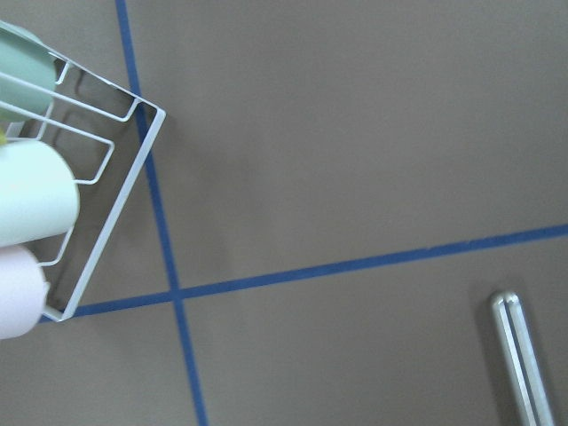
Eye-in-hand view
In camera coordinates, pixel (28, 369) has a depth of 40.6 centimeters.
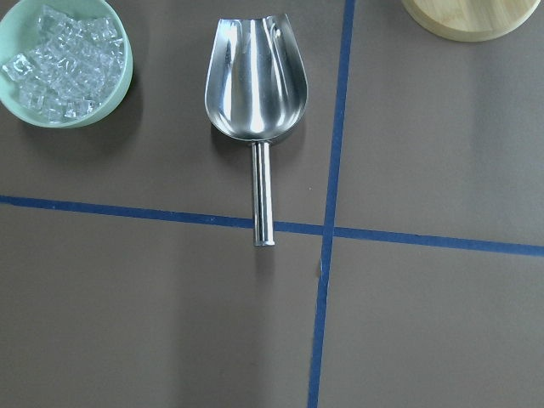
In camera coordinates, pixel (9, 58) has a depth of 38.0 centimeters.
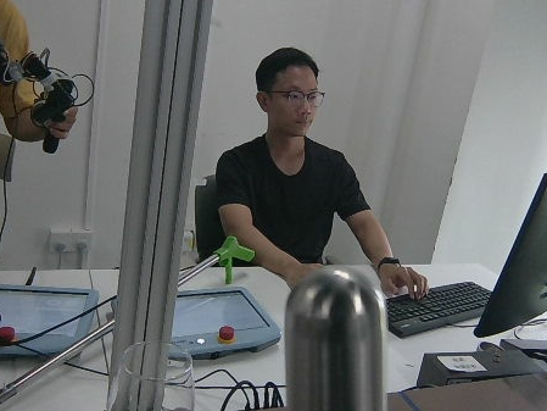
In camera coordinates, pixel (33, 211) has a depth of 241.8 centimeters.
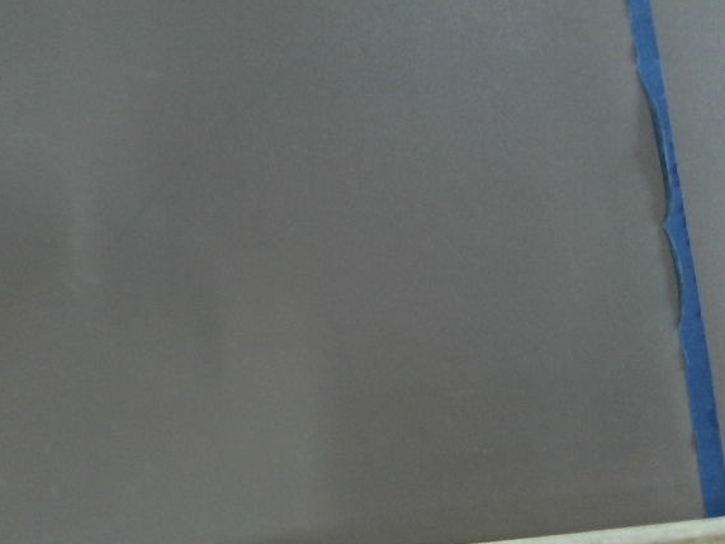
In camera coordinates, pixel (544, 274) has a depth of 24.7 centimeters.
